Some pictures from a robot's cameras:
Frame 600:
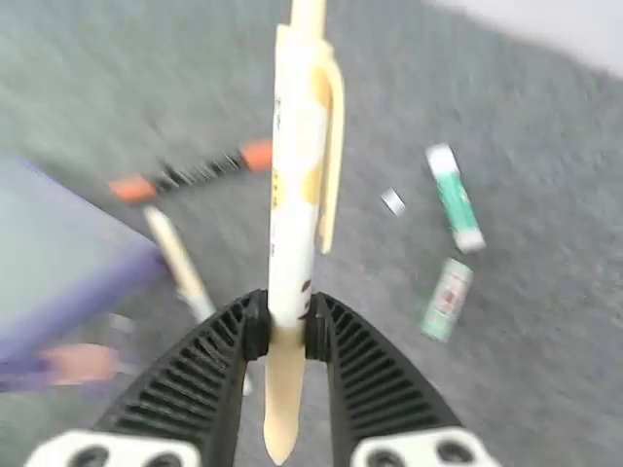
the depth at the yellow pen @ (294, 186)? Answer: about 10.8cm
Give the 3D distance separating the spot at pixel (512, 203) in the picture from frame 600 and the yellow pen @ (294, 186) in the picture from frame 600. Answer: about 31.1cm
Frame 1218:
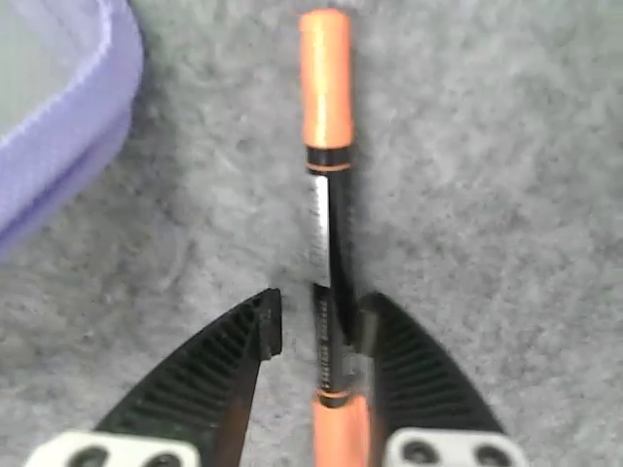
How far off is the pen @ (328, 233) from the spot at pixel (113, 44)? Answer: about 6.3cm
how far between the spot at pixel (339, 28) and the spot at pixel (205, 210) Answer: about 5.7cm
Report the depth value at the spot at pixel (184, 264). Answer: about 12.7cm
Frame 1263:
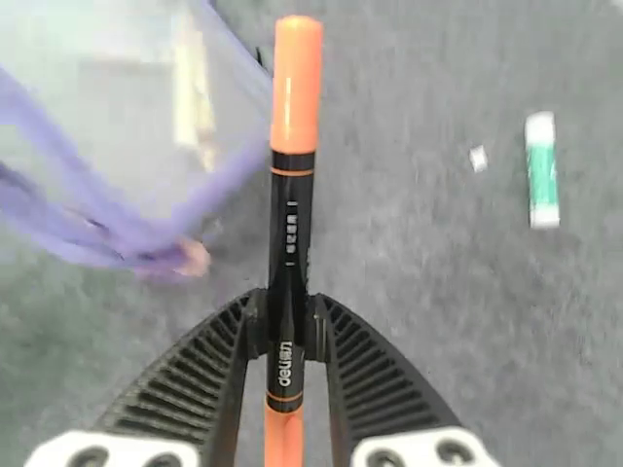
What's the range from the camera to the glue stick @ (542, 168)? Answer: about 32.8cm
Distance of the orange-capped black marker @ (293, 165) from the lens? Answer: about 11.7cm
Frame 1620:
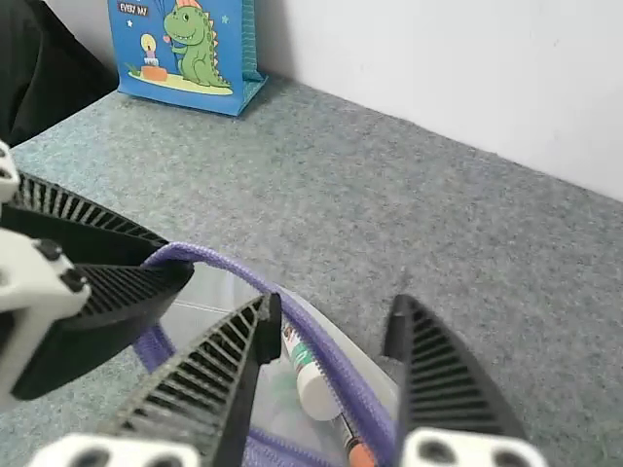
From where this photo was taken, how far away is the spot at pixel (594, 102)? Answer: about 40.1cm
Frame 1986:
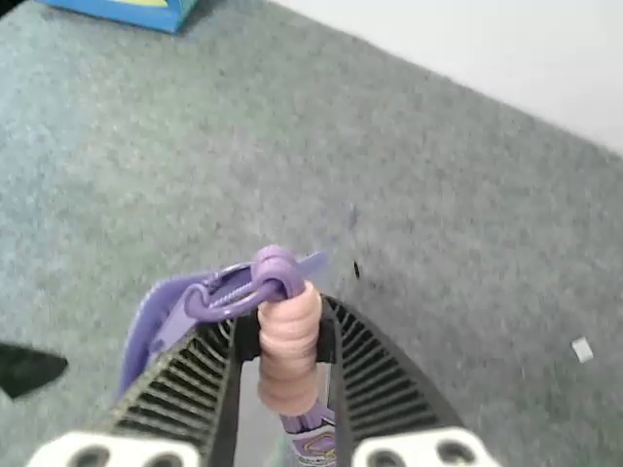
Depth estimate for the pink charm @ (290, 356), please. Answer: about 12.1cm
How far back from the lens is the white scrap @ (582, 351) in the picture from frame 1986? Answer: about 32.8cm
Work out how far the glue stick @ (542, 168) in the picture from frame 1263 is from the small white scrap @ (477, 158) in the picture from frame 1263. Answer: about 4.6cm
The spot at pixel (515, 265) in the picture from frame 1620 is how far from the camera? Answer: about 37.8cm
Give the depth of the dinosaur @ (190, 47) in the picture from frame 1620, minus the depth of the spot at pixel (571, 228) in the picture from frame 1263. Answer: 21.9cm
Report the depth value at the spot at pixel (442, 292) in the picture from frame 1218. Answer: about 12.9cm
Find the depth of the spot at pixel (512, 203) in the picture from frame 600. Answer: about 36.6cm
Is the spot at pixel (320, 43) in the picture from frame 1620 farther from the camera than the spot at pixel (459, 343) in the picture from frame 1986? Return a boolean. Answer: true
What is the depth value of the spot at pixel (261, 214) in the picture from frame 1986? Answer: about 41.2cm
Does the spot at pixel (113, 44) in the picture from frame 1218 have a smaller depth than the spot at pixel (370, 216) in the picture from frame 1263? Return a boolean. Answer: true
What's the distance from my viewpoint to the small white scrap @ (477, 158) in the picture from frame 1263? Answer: about 34.3cm
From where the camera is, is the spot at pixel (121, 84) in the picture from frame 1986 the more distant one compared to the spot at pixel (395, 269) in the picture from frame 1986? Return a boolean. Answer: true
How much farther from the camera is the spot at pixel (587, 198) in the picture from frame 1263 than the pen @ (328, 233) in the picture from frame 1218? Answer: 23.9cm
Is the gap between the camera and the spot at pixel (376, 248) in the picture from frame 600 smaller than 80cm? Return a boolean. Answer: true
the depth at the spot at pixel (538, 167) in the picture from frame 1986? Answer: about 40.8cm
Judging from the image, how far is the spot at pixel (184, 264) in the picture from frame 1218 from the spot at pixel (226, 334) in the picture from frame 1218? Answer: about 2.7cm
